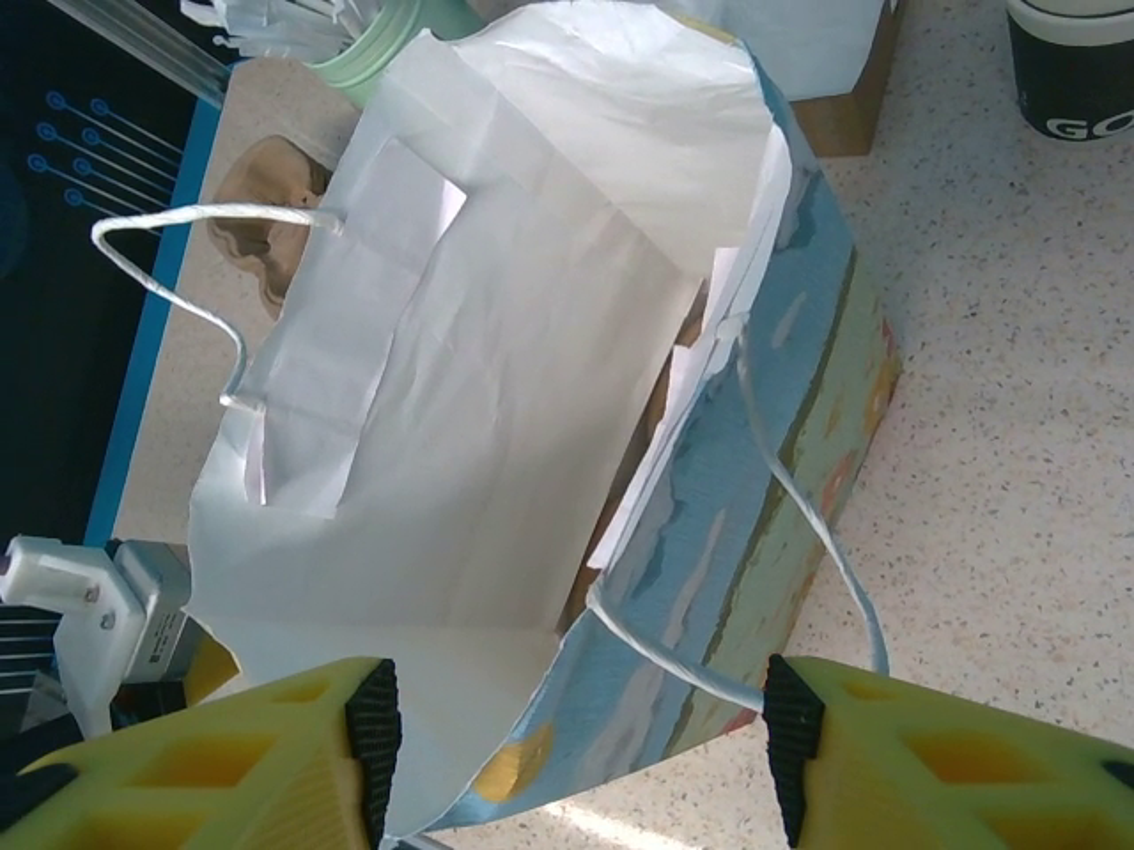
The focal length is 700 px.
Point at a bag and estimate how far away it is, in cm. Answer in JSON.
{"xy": [544, 181], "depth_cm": 28.1}
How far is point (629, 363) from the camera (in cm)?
37.5
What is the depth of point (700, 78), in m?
0.177
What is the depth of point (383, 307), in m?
0.254
